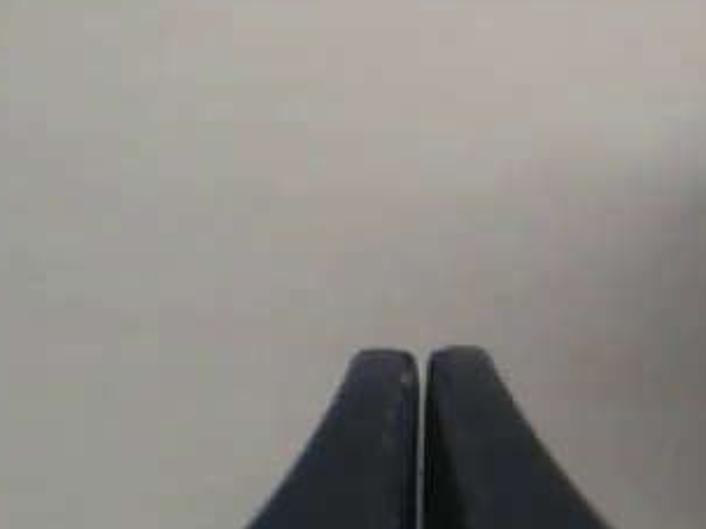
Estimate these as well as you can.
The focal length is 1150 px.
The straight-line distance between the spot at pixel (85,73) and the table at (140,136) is 0.070 m.
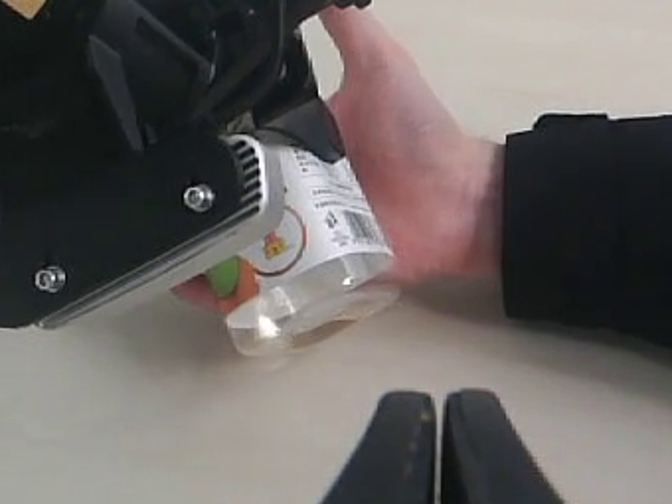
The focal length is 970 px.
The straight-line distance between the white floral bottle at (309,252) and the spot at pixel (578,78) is 0.320 m.
